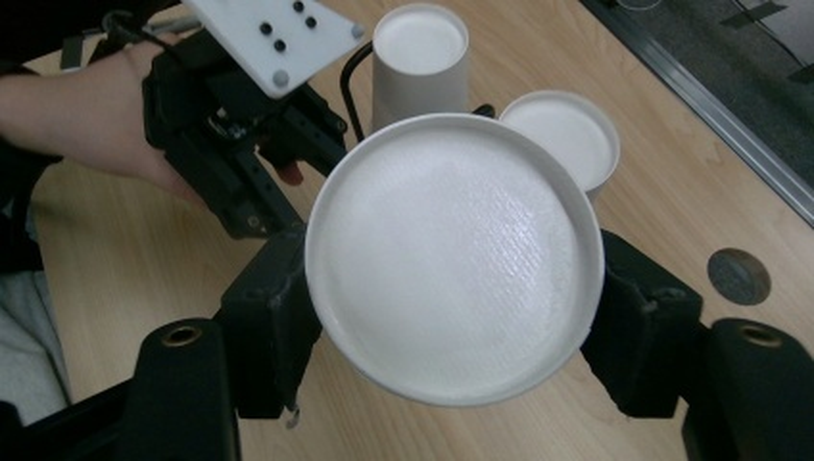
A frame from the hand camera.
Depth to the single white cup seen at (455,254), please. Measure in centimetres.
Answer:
8.0cm
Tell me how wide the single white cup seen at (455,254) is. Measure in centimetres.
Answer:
5.5cm
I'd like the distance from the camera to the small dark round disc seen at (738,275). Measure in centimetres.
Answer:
34.9cm
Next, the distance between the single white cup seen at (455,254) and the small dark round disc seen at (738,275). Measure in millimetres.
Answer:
383mm
